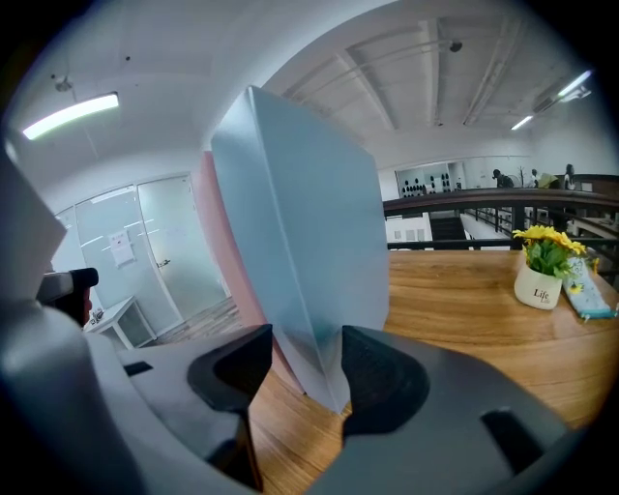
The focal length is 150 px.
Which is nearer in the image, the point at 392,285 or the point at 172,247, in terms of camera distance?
the point at 392,285

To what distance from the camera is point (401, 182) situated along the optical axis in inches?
224.52

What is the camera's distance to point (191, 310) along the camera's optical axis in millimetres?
2014

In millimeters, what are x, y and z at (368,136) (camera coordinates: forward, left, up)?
(4327, -2211, 4325)

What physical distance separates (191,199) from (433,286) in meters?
3.054

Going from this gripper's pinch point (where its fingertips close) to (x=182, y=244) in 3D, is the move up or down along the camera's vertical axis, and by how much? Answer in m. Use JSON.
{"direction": "up", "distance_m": 0.212}

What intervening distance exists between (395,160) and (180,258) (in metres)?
7.339

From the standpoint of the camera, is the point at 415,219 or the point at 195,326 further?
the point at 415,219

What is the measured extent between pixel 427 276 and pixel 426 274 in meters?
0.014

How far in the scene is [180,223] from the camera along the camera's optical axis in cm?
191.4

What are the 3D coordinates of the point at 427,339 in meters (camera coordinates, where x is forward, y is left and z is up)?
(0.197, -0.214, -0.155)

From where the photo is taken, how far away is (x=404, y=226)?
17.038 ft

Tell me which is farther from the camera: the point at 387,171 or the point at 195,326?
the point at 387,171

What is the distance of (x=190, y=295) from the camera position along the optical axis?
202.5cm

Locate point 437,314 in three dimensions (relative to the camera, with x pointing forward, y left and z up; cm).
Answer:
(23.7, -27.3, -12.9)

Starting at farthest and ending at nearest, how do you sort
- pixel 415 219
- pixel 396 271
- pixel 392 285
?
pixel 415 219 → pixel 396 271 → pixel 392 285

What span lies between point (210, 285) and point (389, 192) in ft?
23.223

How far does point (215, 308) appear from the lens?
216.7 cm

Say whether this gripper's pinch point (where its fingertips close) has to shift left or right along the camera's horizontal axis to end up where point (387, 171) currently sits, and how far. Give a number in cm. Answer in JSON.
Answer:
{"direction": "right", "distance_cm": 348.4}

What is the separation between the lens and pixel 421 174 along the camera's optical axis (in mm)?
5162

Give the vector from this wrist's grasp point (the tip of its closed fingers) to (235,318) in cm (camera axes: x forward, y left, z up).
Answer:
(169.2, 100.7, -84.1)

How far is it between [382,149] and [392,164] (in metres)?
0.748

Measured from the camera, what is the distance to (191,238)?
2.046m

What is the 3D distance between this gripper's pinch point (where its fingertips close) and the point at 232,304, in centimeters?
259.1

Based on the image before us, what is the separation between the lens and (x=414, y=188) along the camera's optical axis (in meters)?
5.550

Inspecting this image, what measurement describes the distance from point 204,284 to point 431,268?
2926 millimetres

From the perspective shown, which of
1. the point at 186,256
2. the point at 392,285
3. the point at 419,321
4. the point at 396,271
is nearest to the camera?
the point at 419,321
